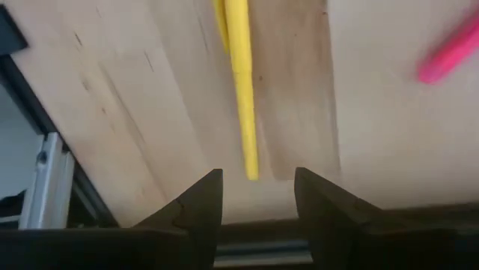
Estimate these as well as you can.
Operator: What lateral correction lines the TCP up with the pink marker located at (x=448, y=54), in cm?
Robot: 9.6 centimeters right
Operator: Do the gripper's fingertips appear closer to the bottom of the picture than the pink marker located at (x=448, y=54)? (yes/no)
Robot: yes
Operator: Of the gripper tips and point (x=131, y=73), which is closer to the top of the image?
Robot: point (x=131, y=73)
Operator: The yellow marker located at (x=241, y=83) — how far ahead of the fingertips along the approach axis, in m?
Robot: 0.037 meters
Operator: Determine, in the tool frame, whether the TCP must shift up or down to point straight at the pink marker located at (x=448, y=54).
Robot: up
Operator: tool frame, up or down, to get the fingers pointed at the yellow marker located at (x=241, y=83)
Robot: up
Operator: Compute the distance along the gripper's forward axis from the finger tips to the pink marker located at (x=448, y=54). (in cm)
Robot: 3.2 centimeters
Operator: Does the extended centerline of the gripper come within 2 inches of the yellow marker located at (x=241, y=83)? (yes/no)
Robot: yes
